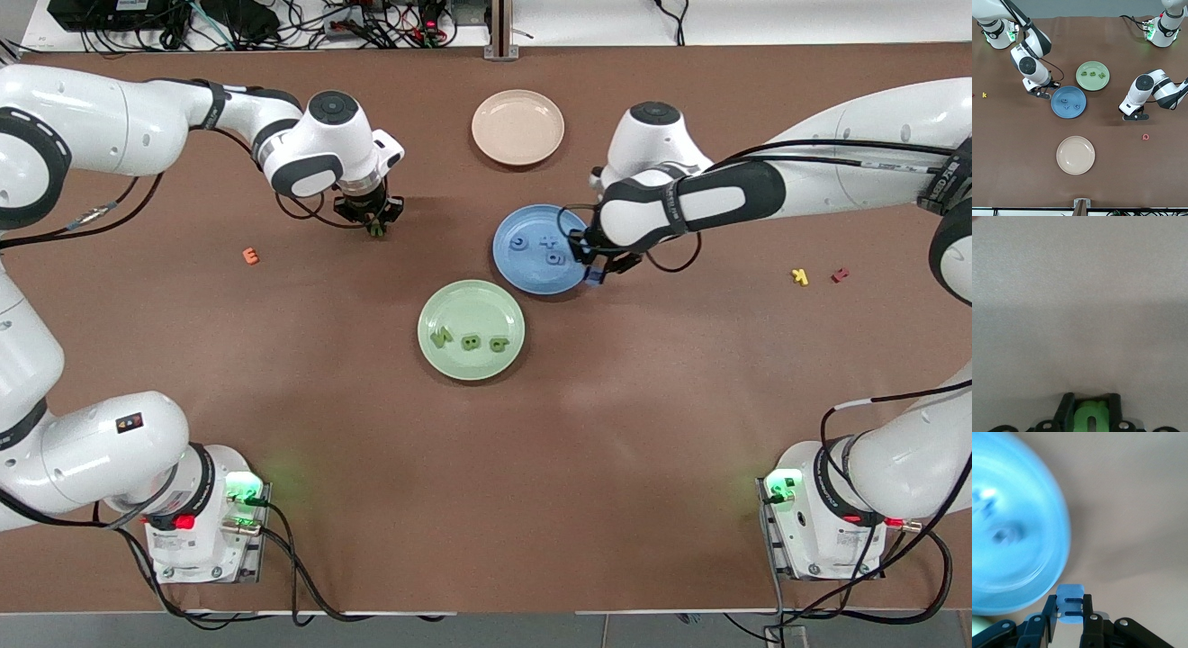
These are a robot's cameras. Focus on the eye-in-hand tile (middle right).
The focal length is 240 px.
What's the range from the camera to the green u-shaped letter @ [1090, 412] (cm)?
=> 14.9 cm
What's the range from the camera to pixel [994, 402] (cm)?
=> 16.7 cm
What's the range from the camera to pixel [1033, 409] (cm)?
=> 16.4 cm
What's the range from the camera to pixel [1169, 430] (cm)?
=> 10.6 cm
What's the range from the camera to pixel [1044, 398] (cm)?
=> 16.2 cm
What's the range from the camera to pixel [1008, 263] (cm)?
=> 15.5 cm
